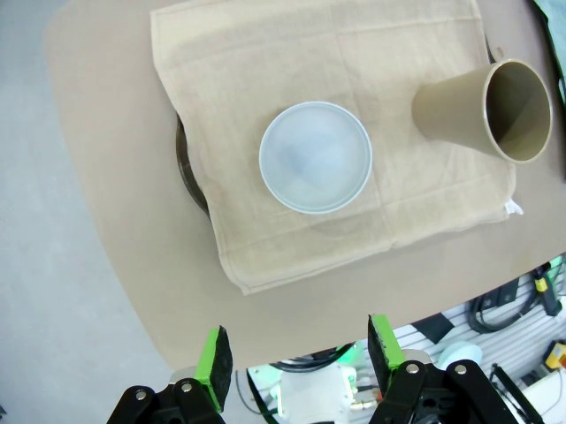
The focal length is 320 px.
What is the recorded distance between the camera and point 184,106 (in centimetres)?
33.0

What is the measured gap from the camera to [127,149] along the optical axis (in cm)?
33.8

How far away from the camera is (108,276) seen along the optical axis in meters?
1.036

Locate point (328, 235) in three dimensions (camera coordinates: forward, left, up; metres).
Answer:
(0.383, -0.061, -0.020)

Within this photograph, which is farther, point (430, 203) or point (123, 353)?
point (123, 353)

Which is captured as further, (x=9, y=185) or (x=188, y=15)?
(x=9, y=185)

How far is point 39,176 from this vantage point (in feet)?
2.939

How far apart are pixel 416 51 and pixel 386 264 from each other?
28.9 centimetres

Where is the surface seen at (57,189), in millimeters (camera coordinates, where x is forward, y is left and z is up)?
(918, 759, 101)

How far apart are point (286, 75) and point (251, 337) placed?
34.5cm

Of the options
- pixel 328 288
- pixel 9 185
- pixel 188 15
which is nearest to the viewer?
pixel 188 15

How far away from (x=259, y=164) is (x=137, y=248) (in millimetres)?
185

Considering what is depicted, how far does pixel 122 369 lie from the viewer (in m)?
1.149

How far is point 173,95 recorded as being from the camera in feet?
1.066

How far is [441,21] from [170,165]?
0.392m

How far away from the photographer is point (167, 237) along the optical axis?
1.223 ft

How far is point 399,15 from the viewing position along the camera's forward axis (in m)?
0.324

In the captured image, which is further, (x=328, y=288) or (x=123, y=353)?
(x=123, y=353)

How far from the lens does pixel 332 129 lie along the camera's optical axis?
0.338 meters

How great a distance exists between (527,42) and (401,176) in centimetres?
34.6

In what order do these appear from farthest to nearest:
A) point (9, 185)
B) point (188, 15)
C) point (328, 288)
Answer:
point (9, 185) > point (328, 288) > point (188, 15)

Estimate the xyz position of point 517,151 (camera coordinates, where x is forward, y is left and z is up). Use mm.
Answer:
(234, -222, 62)

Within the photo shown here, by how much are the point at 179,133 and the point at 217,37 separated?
11.7cm
